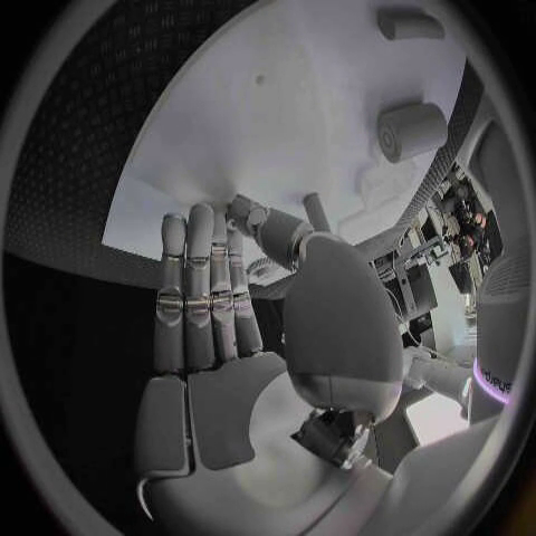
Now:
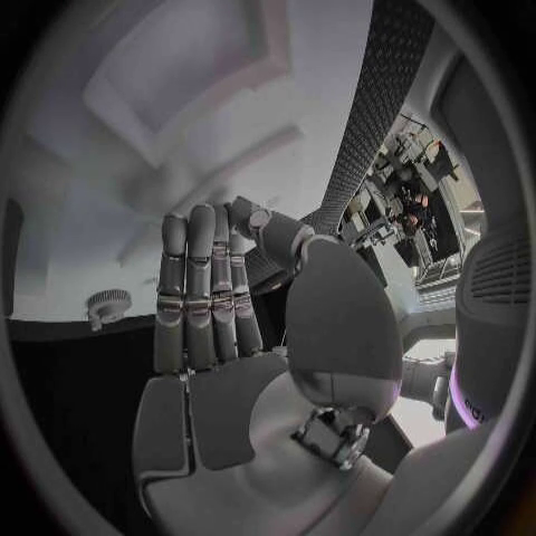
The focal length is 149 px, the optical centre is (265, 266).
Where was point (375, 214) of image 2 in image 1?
[431, 232]
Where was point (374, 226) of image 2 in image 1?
[430, 244]
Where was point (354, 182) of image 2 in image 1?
[415, 212]
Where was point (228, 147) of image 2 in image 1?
[374, 203]
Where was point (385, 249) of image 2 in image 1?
[439, 270]
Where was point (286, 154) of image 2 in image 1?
[390, 206]
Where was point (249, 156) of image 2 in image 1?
[378, 206]
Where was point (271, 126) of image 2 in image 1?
[389, 196]
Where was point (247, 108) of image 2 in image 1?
[385, 191]
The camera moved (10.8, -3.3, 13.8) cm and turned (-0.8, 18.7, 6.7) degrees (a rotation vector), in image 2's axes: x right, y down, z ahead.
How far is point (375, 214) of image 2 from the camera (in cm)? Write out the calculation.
Match in image 1: (431, 232)
Lens distortion: too large to triangulate
Depth: about 107.9 cm
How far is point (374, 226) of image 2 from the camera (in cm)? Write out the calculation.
Match in image 1: (430, 244)
Lens distortion: too large to triangulate
Depth: about 96.2 cm
